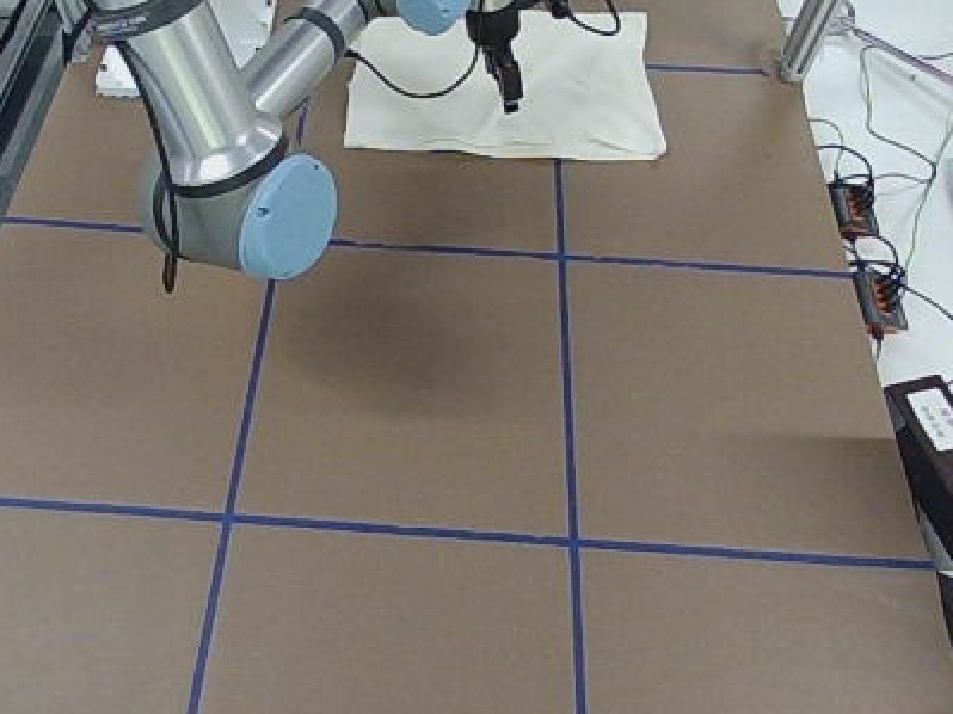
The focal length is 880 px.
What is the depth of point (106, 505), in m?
1.030
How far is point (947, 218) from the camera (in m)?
1.405
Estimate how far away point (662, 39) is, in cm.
150.4
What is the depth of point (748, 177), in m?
1.319
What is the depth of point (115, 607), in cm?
96.3
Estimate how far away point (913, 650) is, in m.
0.939
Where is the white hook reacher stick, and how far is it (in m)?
(849, 20), 1.674 m
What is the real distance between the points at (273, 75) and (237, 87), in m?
0.233
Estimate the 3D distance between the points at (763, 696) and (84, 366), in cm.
86.9
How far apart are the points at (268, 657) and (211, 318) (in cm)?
43.8
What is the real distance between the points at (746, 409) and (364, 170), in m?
0.624
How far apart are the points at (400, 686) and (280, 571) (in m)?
0.178
